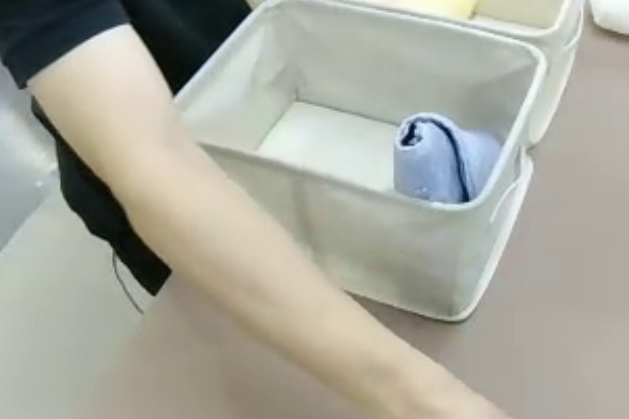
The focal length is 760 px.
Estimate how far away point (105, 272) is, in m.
1.82
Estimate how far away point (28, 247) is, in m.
1.90
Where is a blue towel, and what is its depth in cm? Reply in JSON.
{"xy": [444, 161], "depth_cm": 51.4}
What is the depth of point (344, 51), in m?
0.72
